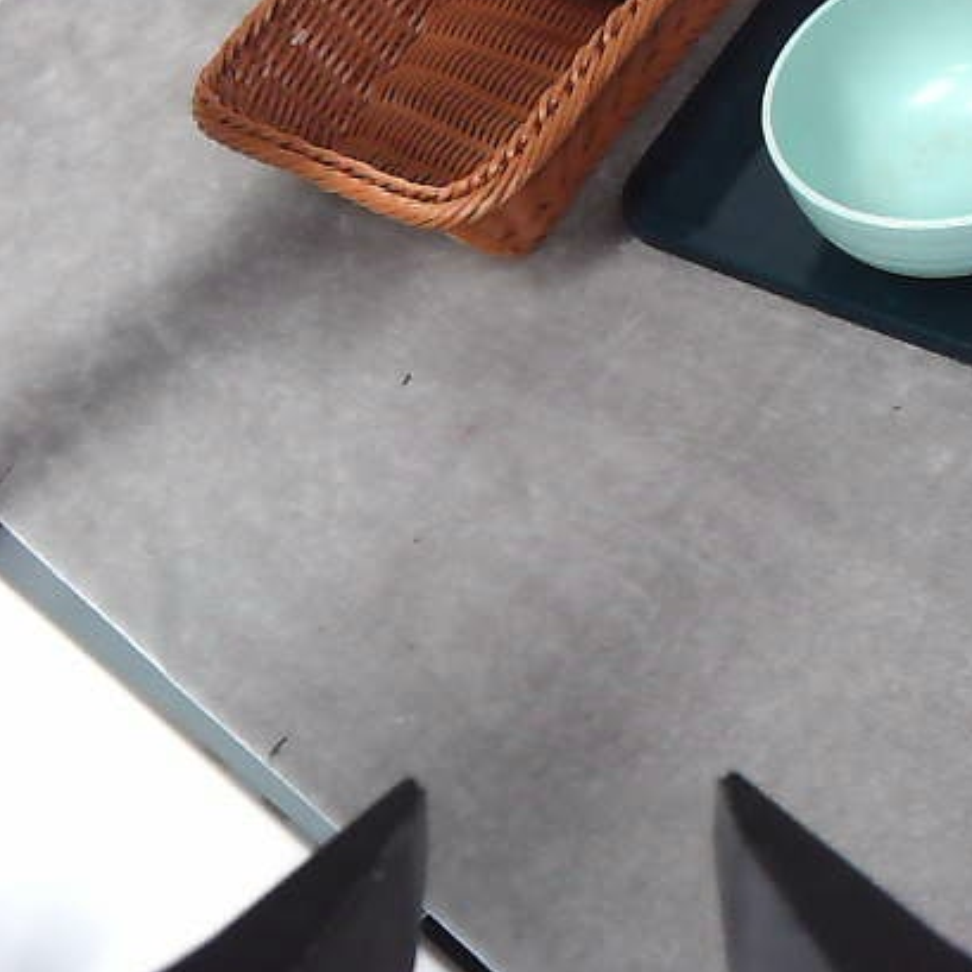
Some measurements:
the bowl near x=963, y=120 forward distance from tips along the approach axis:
13 in.
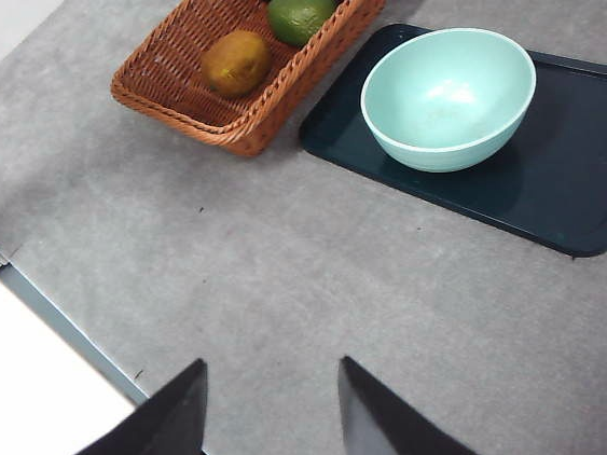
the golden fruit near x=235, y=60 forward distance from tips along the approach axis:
15 in.
